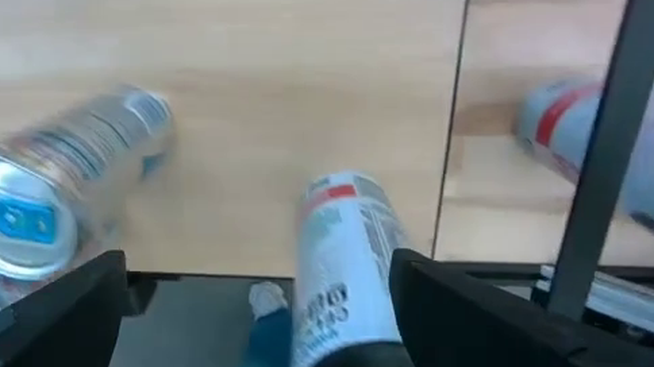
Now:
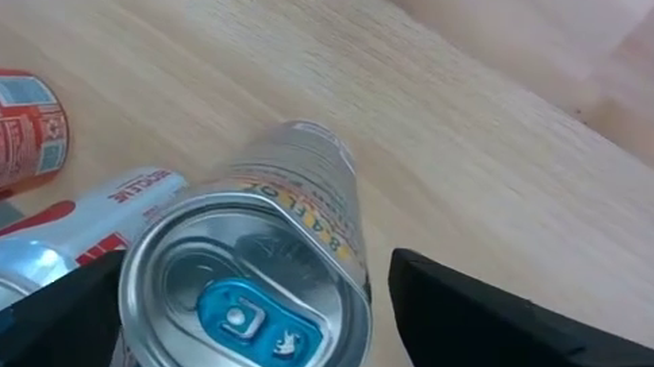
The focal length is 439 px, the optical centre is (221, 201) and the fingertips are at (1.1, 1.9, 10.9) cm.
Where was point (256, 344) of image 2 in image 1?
[29, 233]
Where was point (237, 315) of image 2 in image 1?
[10, 217]
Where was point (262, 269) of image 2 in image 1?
[14, 188]
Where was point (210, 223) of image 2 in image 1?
out of view
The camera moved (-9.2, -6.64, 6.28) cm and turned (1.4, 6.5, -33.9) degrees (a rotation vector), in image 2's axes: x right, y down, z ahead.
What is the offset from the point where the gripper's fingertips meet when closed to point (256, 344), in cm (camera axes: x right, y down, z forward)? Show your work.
Same point in image 1: (29, 233)
Lens distortion: small
Corrected for the turn = (29, 233) rotated by (-1.4, -6.5, 33.9) degrees = (-18, 111)
Parallax in x = -18 - 256 = -274 px
Pixels from centre = -18 - 221 = -239 px
Depth = (focal length * move right - pixels from centre * move ahead) / parallax = (439 * (-9.2) - (-239) * 6.28) / (-274) = (-4038.8 - (-1500.92)) / (-274) = -2537.88 / (-274) = 9.3 cm
Right of the camera = (x - centre x) * depth / focal length = (256 - 221) * 9.3 / 439 = 0.7 cm
Down from the camera = (y - centre y) * depth / focal length = (344 - 201) * 9.3 / 439 = 3.0 cm
Offset = (right, down, depth) - fingertips = (0.7, 3.0, 9.3) - (1.1, 1.9, 10.9) = (-0.4, 1.1, -1.6) cm
Between the fingers? yes
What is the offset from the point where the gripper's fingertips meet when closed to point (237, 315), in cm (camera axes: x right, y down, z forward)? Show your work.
Same point in image 1: (10, 217)
Lens distortion: small
Corrected for the turn = (10, 217) rotated by (-1.4, -6.5, 33.9) degrees = (-26, 86)
Parallax in x = -26 - 237 = -263 px
Pixels from centre = -26 - 221 = -247 px
Depth = (focal length * move right - pixels from centre * move ahead) / parallax = (439 * (-9.2) - (-247) * 6.28) / (-263) = (-4038.8 - (-1551.16)) / (-263) = -2487.64 / (-263) = 9.5 cm
Right of the camera = (x - centre x) * depth / focal length = (237 - 221) * 9.5 / 439 = 0.3 cm
Down from the camera = (y - centre y) * depth / focal length = (315 - 201) * 9.5 / 439 = 2.5 cm
Offset = (right, down, depth) - fingertips = (0.3, 2.5, 9.5) - (1.1, 1.9, 10.9) = (-0.8, 0.6, -1.4) cm
Between the fingers? yes
